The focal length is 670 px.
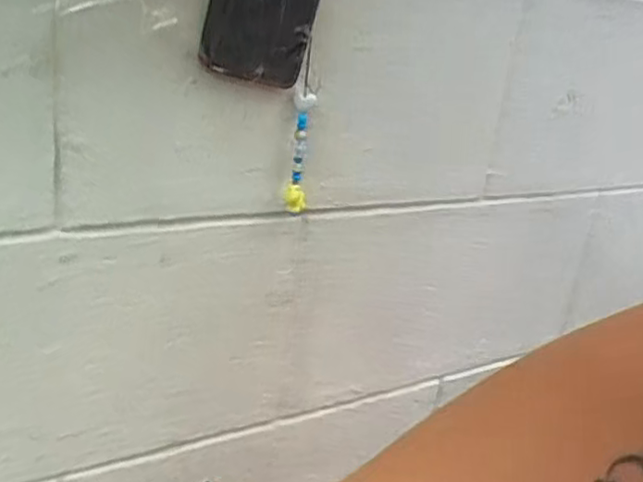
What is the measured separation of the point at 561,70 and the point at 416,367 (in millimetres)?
337

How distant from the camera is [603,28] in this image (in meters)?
0.68

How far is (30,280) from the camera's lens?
0.45 metres

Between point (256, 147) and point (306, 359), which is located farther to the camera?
point (306, 359)

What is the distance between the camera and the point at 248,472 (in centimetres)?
64.4

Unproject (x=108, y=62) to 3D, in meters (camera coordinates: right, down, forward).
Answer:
(-0.134, -0.113, 0.418)

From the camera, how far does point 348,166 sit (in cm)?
56.4

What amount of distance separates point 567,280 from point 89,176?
593 millimetres

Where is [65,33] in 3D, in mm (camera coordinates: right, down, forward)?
(-154, -125, 398)

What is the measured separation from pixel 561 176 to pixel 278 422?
40.9cm

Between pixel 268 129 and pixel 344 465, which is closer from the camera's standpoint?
pixel 268 129

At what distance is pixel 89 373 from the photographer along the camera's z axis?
19.86 inches

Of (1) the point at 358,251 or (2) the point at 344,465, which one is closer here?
(1) the point at 358,251

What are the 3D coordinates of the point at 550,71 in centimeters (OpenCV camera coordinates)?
(22.4, -16.6, 65.6)

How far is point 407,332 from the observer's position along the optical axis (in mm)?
689

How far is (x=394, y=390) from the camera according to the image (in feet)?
2.33

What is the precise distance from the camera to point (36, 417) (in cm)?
49.6

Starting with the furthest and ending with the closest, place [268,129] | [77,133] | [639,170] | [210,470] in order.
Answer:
[639,170]
[210,470]
[268,129]
[77,133]

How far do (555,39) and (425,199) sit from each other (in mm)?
208

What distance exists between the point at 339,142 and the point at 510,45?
0.17 metres

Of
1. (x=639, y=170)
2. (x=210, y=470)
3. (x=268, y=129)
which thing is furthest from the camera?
(x=639, y=170)

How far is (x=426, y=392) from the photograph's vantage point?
2.442 ft

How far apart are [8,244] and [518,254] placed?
523 mm
